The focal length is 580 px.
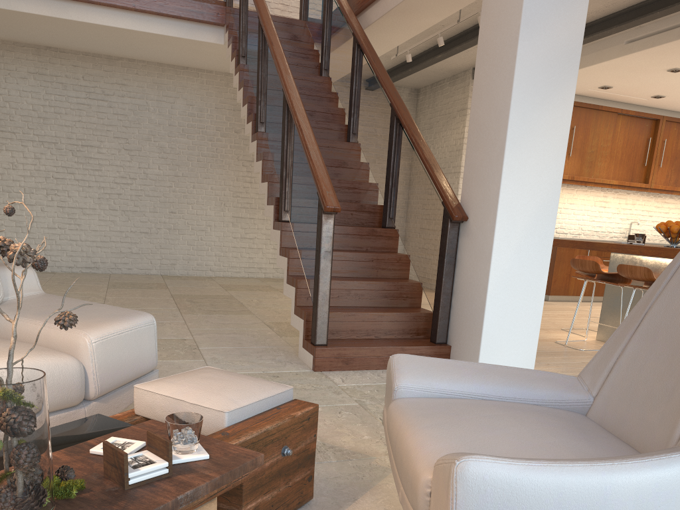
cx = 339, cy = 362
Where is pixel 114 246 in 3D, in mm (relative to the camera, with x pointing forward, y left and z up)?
(8221, 3201, 1660)

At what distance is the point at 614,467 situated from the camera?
1.19 meters

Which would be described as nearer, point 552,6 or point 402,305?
point 552,6

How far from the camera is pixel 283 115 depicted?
4.36 m

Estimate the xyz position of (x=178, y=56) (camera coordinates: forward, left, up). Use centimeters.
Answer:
(742, 206, 393)

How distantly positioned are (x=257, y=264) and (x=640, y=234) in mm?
5526

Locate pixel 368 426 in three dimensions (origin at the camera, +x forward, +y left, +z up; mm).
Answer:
(2824, -138, -311)

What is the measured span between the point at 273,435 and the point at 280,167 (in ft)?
10.7

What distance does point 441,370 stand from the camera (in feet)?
6.51

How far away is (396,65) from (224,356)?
5778mm

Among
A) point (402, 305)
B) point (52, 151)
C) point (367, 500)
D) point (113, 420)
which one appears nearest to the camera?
point (113, 420)

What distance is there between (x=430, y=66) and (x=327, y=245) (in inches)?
214

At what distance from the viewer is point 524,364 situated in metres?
3.88

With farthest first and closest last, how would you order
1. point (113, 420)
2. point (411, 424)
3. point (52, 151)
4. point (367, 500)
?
point (52, 151), point (367, 500), point (113, 420), point (411, 424)

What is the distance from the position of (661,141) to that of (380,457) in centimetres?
839

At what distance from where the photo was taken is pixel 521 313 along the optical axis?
148 inches

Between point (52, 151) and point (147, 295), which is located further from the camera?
point (52, 151)

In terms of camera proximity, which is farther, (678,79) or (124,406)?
(678,79)

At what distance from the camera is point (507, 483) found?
1129 millimetres

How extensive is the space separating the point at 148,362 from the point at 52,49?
6.94 m

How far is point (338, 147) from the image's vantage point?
17.9 ft

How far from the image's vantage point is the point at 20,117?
747 centimetres

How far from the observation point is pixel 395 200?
472cm
